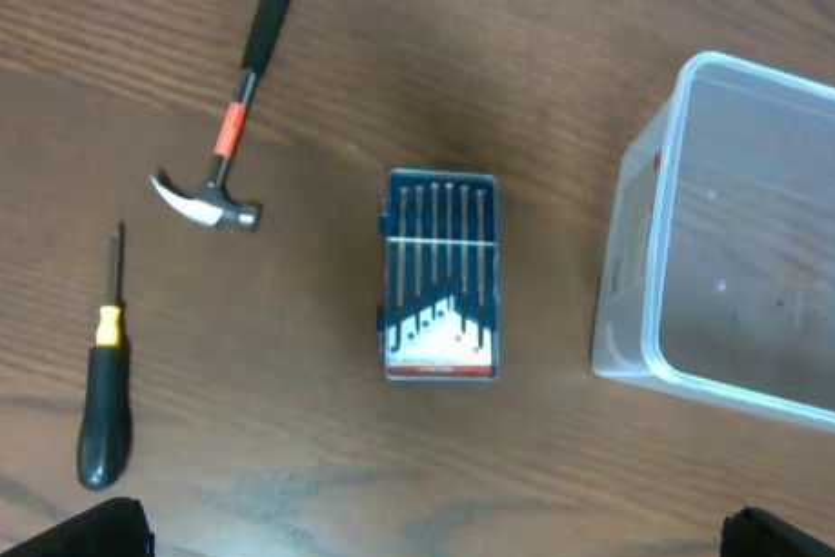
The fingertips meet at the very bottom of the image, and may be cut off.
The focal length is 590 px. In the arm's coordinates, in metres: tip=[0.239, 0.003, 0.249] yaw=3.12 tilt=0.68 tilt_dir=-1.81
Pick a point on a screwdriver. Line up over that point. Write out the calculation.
Screwdriver: at (104, 434)
Spot straight below the gripper: (358, 472)
Gap right in the image ≈ -0.136 m
Gap up in the image ≈ 0.019 m
Image right, in the arm's axes = (cos(yaw), sin(yaw)) = (cos(3.12), sin(3.12)) = (-1.000, 0.022)
Image up, in the arm's axes = (-sin(yaw), cos(yaw)) = (-0.022, -1.000)
Move = gap right * image right + gap up * image up = -0.136 * (-1.000, 0.022) + 0.019 * (-0.022, -1.000) = (0.136, -0.022) m
New position = tip + move = (0.239, 0.003) + (0.136, -0.022) = (0.375, -0.019) m
Distance to move = sqrt(0.136^2 + (-0.022)^2) = 0.138 m
Lined up before moving (within 0.02 m)? 0.138 >= 0.02, so no
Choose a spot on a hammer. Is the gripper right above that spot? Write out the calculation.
Hammer: at (206, 208)
Spot straight below the gripper: (358, 472)
Gap right in the image ≈ -0.096 m
Gap up in the image ≈ 0.153 m
Image right, in the arm's axes = (cos(yaw), sin(yaw)) = (cos(3.12), sin(3.12)) = (-1.000, 0.022)
Image up, in the arm's axes = (-sin(yaw), cos(yaw)) = (-0.022, -1.000)
Move = gap right * image right + gap up * image up = -0.096 * (-1.000, 0.022) + 0.153 * (-0.022, -1.000) = (0.093, -0.155) m
New position = tip + move = (0.239, 0.003) + (0.093, -0.155) = (0.332, -0.152) m
Distance to move = sqrt(0.093^2 + (-0.155)^2) = 0.181 m
Lined up (within 0.02 m)? 0.181 >= 0.02, so no
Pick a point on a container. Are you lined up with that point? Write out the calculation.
Container: at (808, 306)
Spot straight below the gripper: (358, 472)
Gap right in the image ≈ 0.309 m
Gap up in the image ≈ 0.115 m
Image right, in the arm's axes = (cos(yaw), sin(yaw)) = (cos(3.12), sin(3.12)) = (-1.000, 0.022)
Image up, in the arm's axes = (-sin(yaw), cos(yaw)) = (-0.022, -1.000)
Move = gap right * image right + gap up * image up = 0.309 * (-1.000, 0.022) + 0.115 * (-0.022, -1.000) = (-0.312, -0.108) m
New position = tip + move = (0.239, 0.003) + (-0.312, -0.108) = (-0.073, -0.105) m
Distance to move = sqrt((-0.312)^2 + (-0.108)^2) = 0.330 m
Lined up (within 0.02 m)? 0.330 >= 0.02, so no
